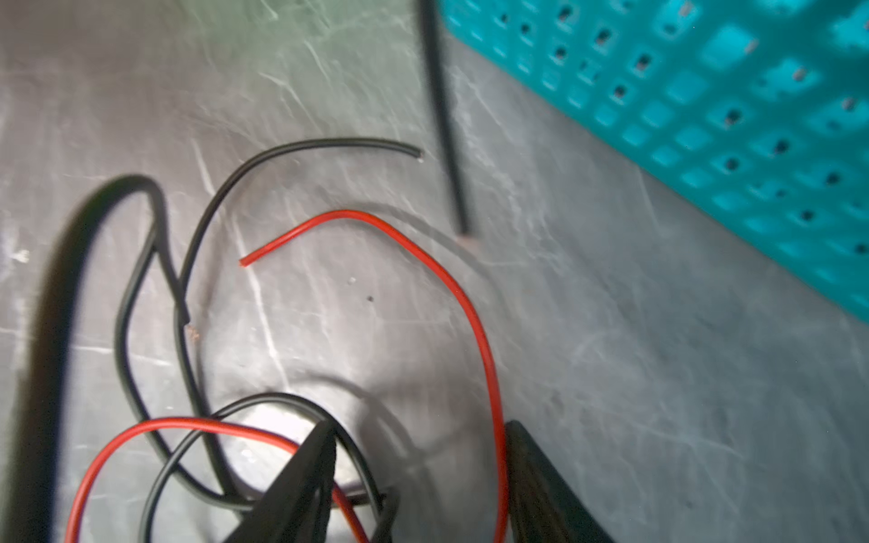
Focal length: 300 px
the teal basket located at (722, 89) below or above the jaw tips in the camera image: above
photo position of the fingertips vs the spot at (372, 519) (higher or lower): higher
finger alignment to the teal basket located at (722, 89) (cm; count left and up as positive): [-6.4, +9.0]
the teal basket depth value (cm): 6.6
